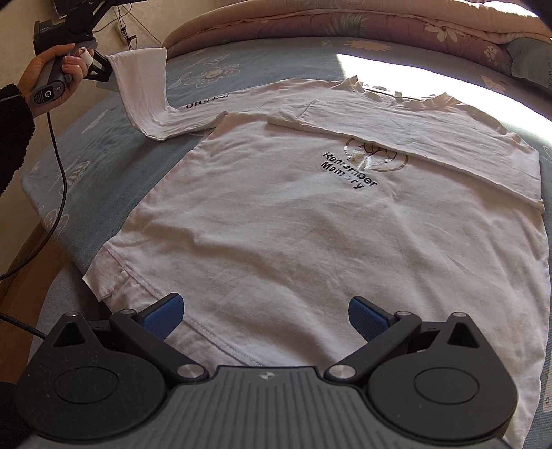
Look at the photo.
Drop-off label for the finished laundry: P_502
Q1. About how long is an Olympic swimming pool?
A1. An Olympic swimming pool is 50 metres long.

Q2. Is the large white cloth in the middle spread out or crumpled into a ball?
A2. Spread out

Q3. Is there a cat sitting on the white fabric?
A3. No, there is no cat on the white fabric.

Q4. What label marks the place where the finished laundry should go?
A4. P_502

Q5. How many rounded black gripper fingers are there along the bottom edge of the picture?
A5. There are two black gripper fingers along the bottom edge.

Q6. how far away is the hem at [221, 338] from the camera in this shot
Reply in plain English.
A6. Relative to the camera, the hem at [221, 338] sits at a depth of 188 millimeters.

